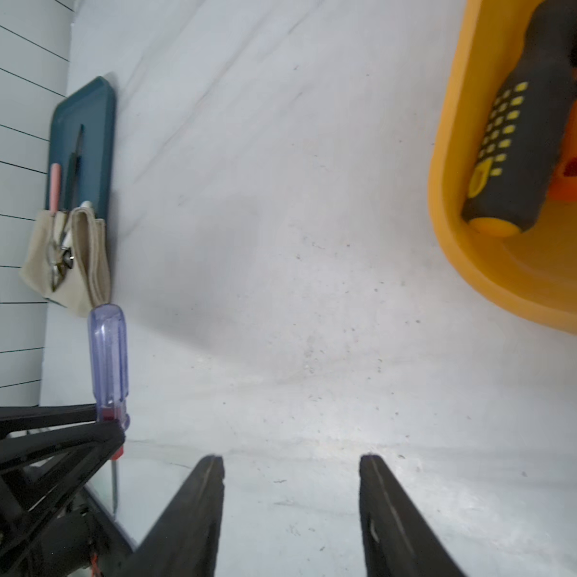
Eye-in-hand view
Along the approach direction, how far is the screwdriver at pixel [529, 115] past the fingertips (metres)? Digits only.
0.079
The screwdriver at pixel [529, 115] — how much sideways and how much up or down to line up (metres)?
0.092 to the right, 0.088 up
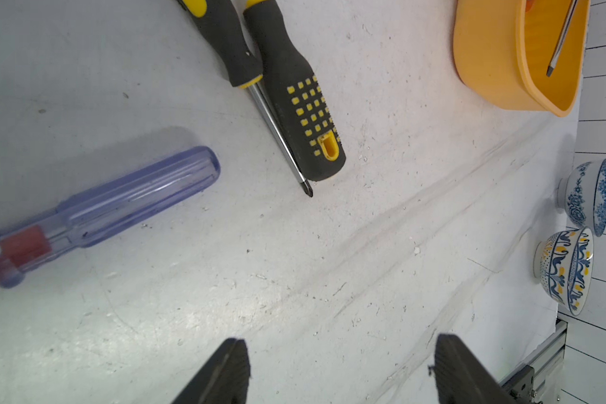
Along the approach direction, how far is the thick black-and-yellow screwdriver at pixel [290, 81] past the fingertips (metres)? Digits only.
0.099
The thick black-and-yellow screwdriver at pixel [290, 81] — how much sideways and how much up or down to line up (metres)?
0.019 to the left, 0.052 up
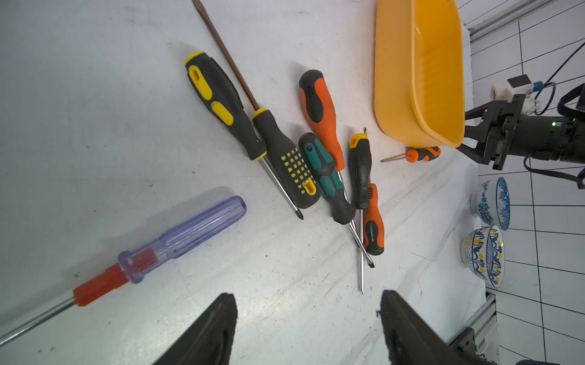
Along the approach direction, how far is the small orange screwdriver at pixel [427, 154] past the fingertips (metres)? Digits only.
0.264
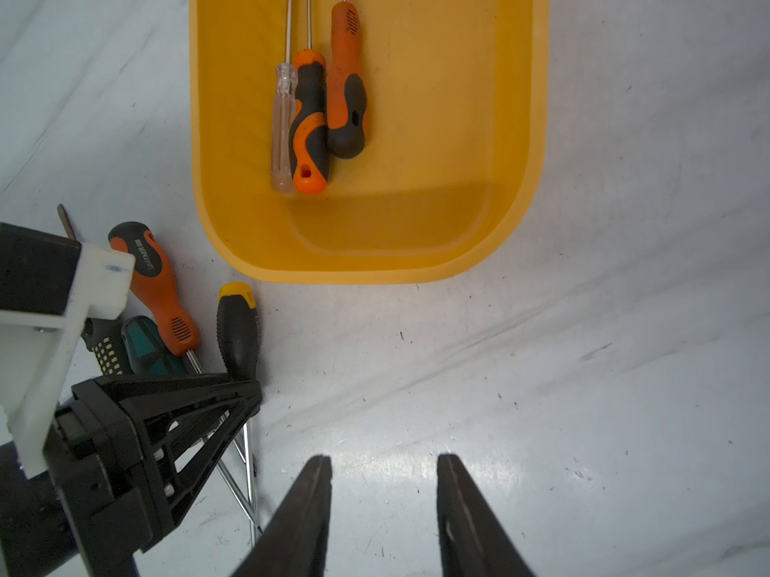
Along the approach direction, how far is the orange-handled screwdriver at pixel [346, 111] past the fingertips (metres)? Digits only.
0.140
